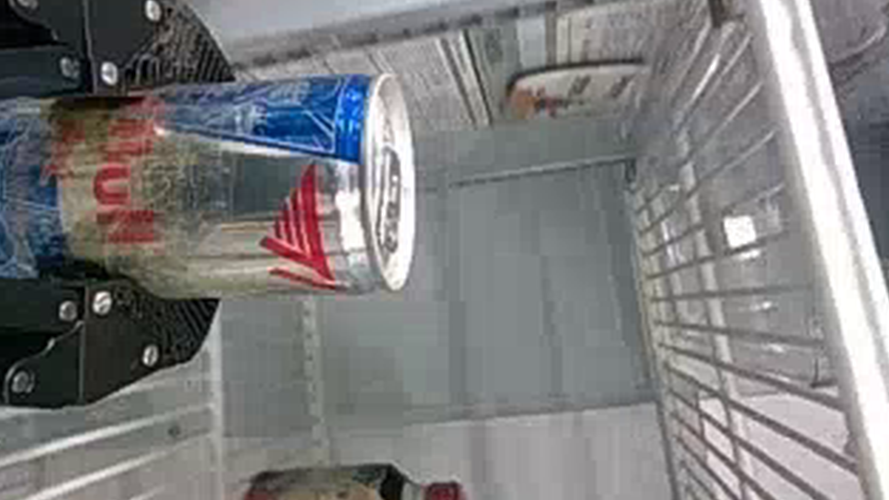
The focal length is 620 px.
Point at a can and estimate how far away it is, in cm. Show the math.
Pixel: (220, 188)
Edges: (156, 92), (163, 296)
Span in the image = sqrt((163 - 156)**2 + (296 - 92)**2) = 204 px
Physical span ~ 4.6 cm
Distance = focal length * physical span / span in the image = 620 * 4.6 / 204 = 14.0 cm
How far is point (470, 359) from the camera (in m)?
0.51
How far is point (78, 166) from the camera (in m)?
0.13
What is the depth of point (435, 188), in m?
0.52
